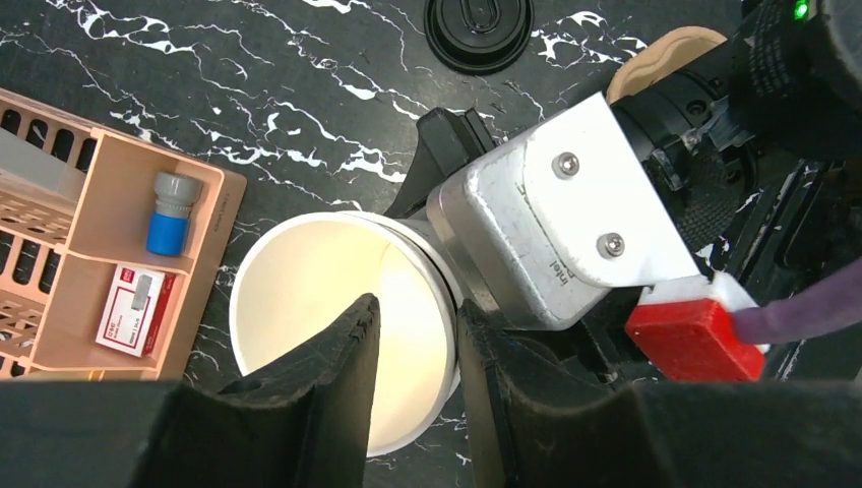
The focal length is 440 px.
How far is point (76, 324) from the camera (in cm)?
31.6
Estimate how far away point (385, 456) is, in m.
0.379
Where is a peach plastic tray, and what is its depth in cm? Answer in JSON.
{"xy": [67, 243], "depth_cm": 28.3}
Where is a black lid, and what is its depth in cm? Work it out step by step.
Location: (477, 29)
Edge pixels: (427, 37), (529, 37)
Size in the image = 529 − 427 = 102 px
True size ≈ 8.2 cm
Depth = focal length × true size ÷ size in the image = 440 × 8.2 ÷ 102 = 35.4 cm
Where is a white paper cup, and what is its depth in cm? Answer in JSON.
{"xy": [327, 258], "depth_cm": 16.6}
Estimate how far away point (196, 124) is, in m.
0.367
